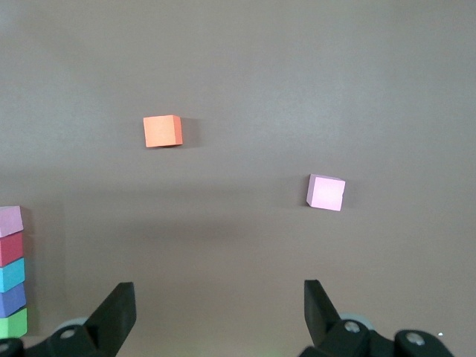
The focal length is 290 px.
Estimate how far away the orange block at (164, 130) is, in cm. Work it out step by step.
Actual size ≈ 7.1 cm
Edge pixels: (145, 132), (180, 129)
Apparent size = √((180 - 145)² + (132 - 129)²) = 35 px
Distance = focal length × actual size / apparent size = 290 × 7.1 / 35 = 58.8 cm
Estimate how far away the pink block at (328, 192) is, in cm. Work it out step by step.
Actual size ≈ 6.9 cm
Edge pixels: (308, 189), (342, 195)
Apparent size = √((342 - 308)² + (195 - 189)²) = 35 px
Distance = focal length × actual size / apparent size = 290 × 6.9 / 35 = 57.2 cm
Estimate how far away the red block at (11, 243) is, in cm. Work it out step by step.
Actual size ≈ 6.5 cm
Edge pixels: (11, 234), (11, 262)
Apparent size = 262 - 234 = 28 px
Distance = focal length × actual size / apparent size = 290 × 6.5 / 28 = 67.3 cm
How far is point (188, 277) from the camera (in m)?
0.68
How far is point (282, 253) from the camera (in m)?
0.66
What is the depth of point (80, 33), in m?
0.62
